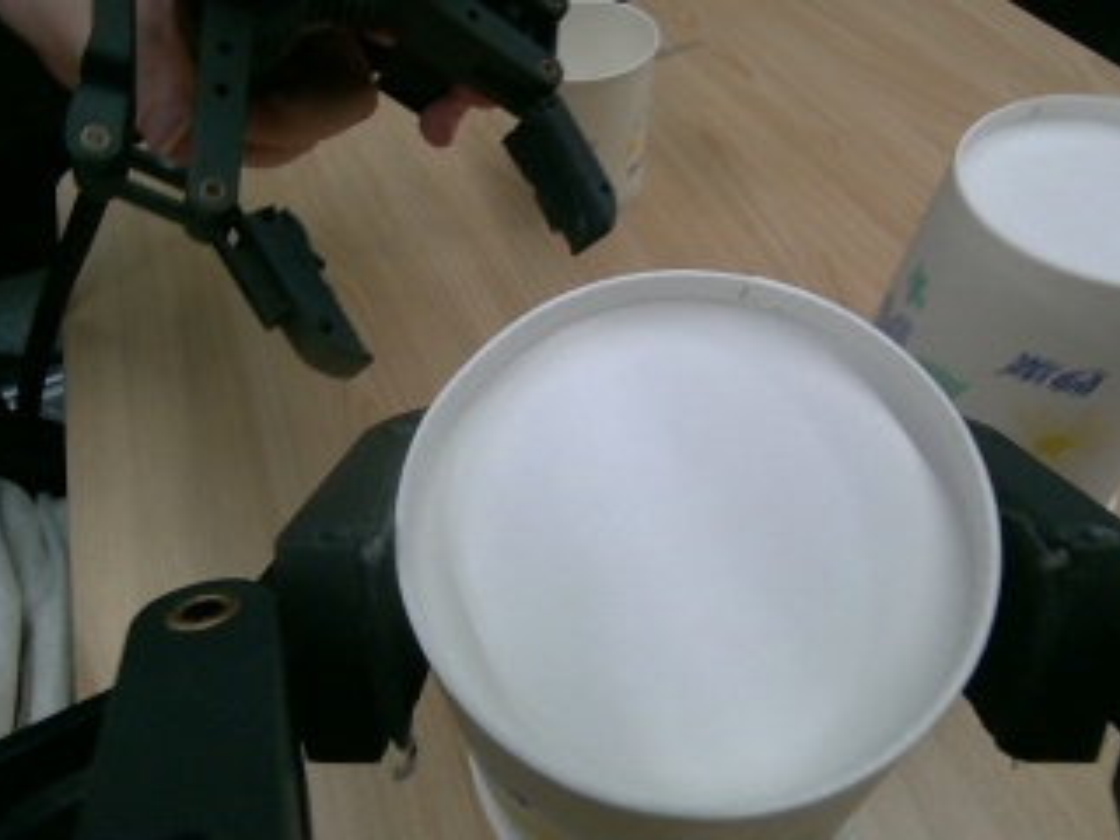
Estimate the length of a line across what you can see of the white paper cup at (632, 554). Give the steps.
Real span ≈ 5.6 cm
Opposite edges: (397, 554), (999, 554)
Span in the image = 999 − 397 = 602 px
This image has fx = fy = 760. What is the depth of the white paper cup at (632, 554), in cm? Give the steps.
Depth = focal length × real span ÷ span in the image = 760 × 5.6 ÷ 602 = 7.1 cm
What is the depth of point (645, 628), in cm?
7.1
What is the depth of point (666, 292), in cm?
9.1
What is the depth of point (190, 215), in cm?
16.2
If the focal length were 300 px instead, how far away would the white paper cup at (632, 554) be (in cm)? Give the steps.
Depth = focal length × real span ÷ span in the image = 300 × 5.6 ÷ 602 = 2.8 cm
